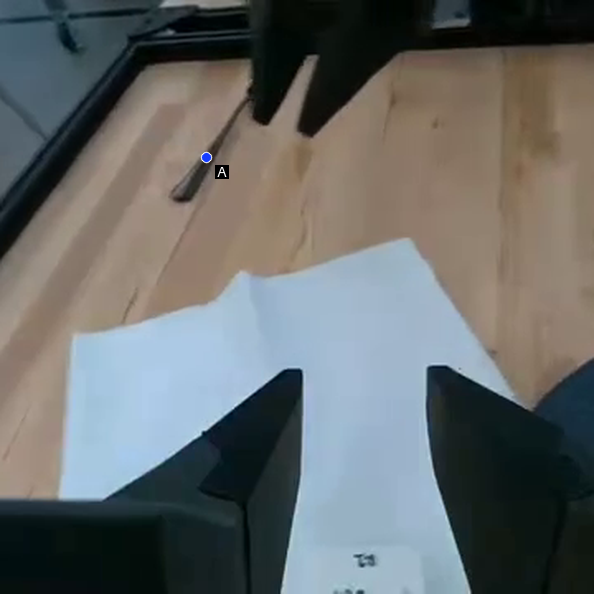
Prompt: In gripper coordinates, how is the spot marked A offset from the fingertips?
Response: left 10.4cm / up 1.7cm / forward 36.1cm

